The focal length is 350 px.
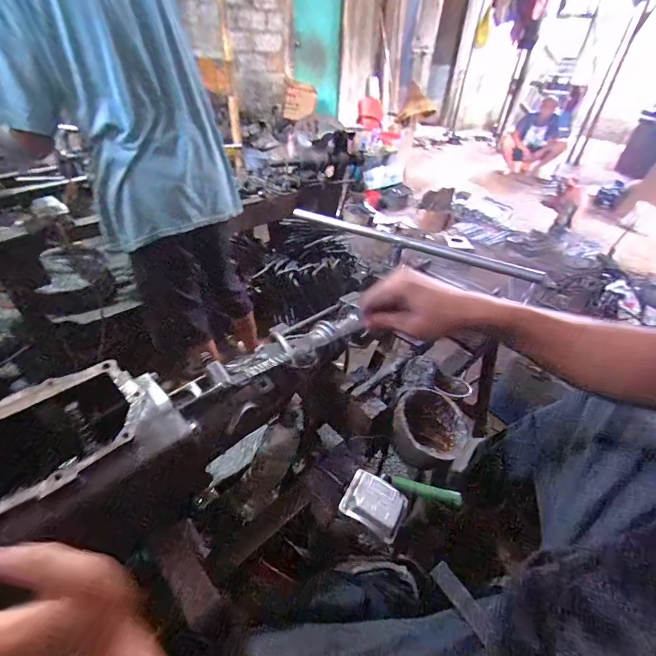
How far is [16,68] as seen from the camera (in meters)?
0.71

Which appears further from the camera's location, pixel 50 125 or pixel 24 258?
pixel 24 258

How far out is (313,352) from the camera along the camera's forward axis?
24.00 inches

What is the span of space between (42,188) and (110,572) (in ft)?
4.42

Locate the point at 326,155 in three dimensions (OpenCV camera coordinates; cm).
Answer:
(-0.9, -92.3, 185.7)

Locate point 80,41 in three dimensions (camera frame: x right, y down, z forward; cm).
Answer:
(-49.6, -57.5, 69.4)

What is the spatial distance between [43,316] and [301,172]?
1277 mm

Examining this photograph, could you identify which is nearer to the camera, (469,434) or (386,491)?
(386,491)

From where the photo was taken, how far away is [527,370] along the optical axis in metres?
0.63

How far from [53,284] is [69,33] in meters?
0.89

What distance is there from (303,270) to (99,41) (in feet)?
3.64

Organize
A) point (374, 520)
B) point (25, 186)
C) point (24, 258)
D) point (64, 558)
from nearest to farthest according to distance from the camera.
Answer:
point (64, 558)
point (374, 520)
point (25, 186)
point (24, 258)

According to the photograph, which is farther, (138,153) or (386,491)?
(138,153)

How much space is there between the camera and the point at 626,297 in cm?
194.6

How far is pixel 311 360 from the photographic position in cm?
60.9

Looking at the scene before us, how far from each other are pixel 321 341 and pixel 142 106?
68.1 cm

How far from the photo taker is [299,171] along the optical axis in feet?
5.79

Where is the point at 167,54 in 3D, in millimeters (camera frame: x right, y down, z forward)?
(-371, -634, 801)

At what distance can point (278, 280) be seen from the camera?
68.50 inches

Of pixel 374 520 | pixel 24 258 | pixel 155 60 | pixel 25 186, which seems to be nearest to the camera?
pixel 374 520

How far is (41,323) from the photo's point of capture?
1.30 meters

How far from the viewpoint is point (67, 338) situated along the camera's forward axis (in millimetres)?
1385

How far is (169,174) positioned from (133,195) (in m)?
0.10
